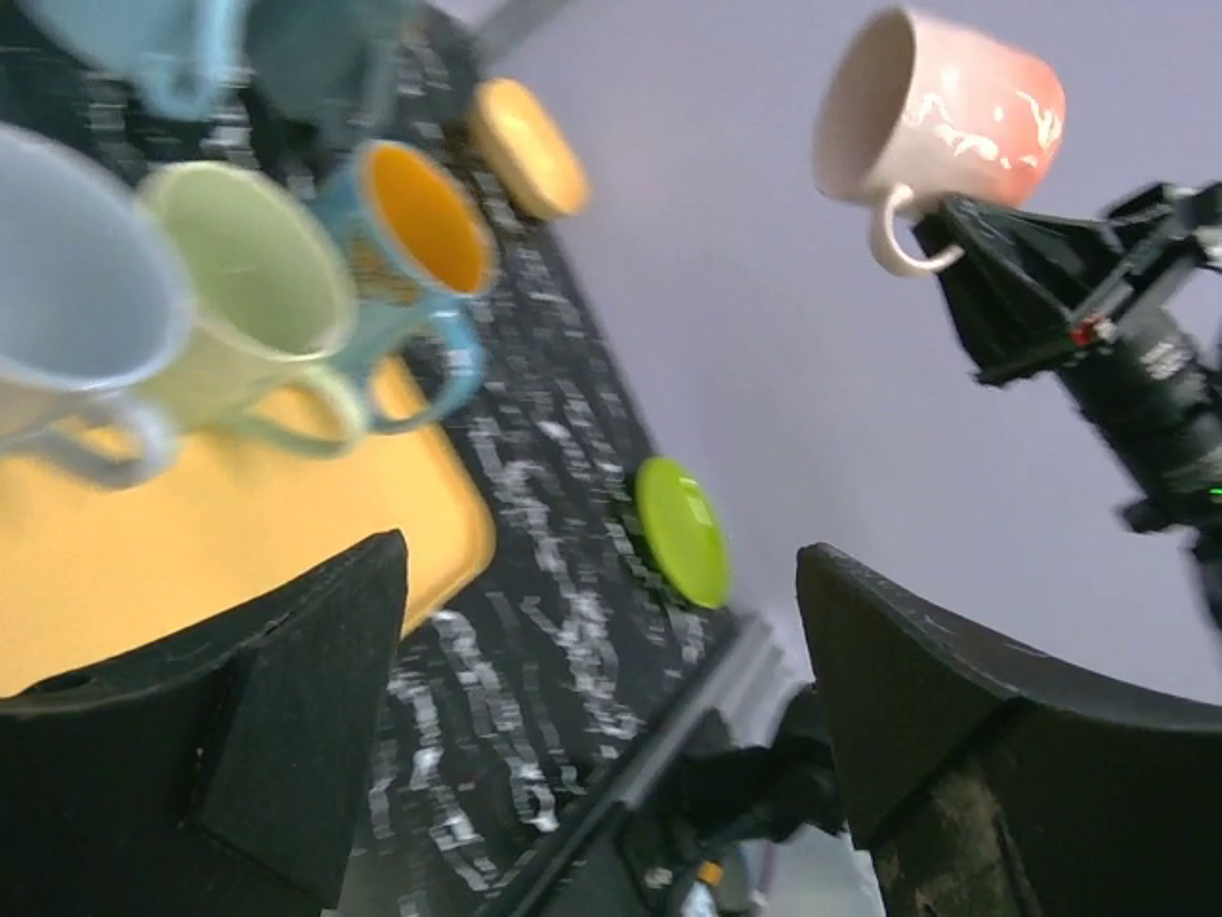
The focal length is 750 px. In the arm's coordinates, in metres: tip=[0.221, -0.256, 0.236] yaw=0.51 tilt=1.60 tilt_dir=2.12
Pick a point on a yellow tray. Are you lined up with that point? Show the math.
Yellow tray: at (104, 572)
Going straight down, the gripper lands at: (68, 795)
Error right in the image ~ -0.026 m (measured in the arm's xy plane; from this camera angle, the point appears right of the landing spot)
Error up in the image ~ 0.075 m
Image right, in the arm's axes = (cos(yaw), sin(yaw)) = (cos(0.51), sin(0.51)) = (0.873, 0.488)
Image up, in the arm's axes = (-sin(yaw), cos(yaw)) = (-0.488, 0.873)
Move = error right * image right + error up * image up = -0.026 * (0.873, 0.488) + 0.075 * (-0.488, 0.873) = (-0.059, 0.053) m
New position = tip + move = (0.221, -0.256) + (-0.059, 0.053) = (0.162, -0.203) m
Length of the move = sqrt((-0.059)**2 + 0.053**2) = 0.079 m
Lined up (within 0.02 m)? 0.079 >= 0.02, so no
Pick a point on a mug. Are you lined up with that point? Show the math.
Mug: at (936, 109)
Going straight down, the gripper lands at: (68, 795)
Error right in the image ~ 0.092 m
Error up in the image ~ 0.250 m
Image right, in the arm's axes = (cos(yaw), sin(yaw)) = (cos(0.51), sin(0.51)) = (0.873, 0.488)
Image up, in the arm's axes = (-sin(yaw), cos(yaw)) = (-0.488, 0.873)
Move = error right * image right + error up * image up = 0.092 * (0.873, 0.488) + 0.250 * (-0.488, 0.873) = (-0.042, 0.263) m
New position = tip + move = (0.221, -0.256) + (-0.042, 0.263) = (0.179, 0.007) m
Length of the move = sqrt((-0.042)**2 + 0.263**2) = 0.266 m
Lined up (within 0.02 m)? 0.266 >= 0.02, so no
